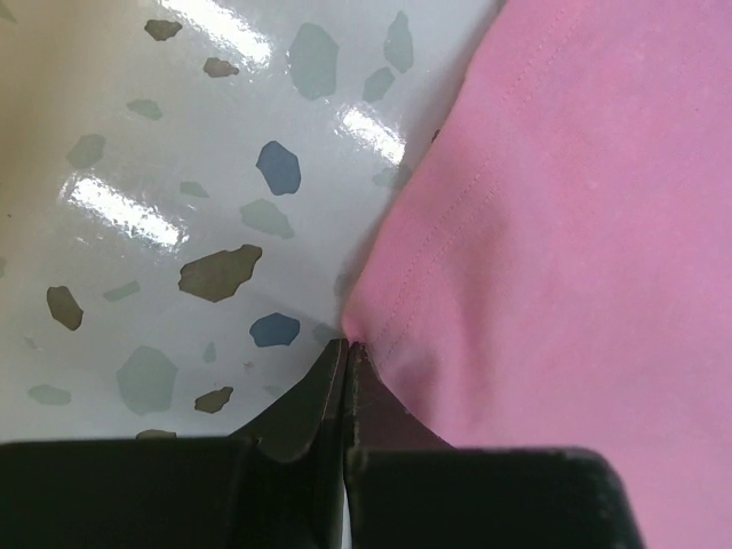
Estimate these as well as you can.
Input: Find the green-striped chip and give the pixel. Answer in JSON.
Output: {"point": null}
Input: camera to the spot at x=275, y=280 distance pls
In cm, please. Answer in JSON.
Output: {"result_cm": 14.1}
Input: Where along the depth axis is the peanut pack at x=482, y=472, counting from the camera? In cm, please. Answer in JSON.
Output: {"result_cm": null}
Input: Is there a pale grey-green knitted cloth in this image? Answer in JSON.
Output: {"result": false}
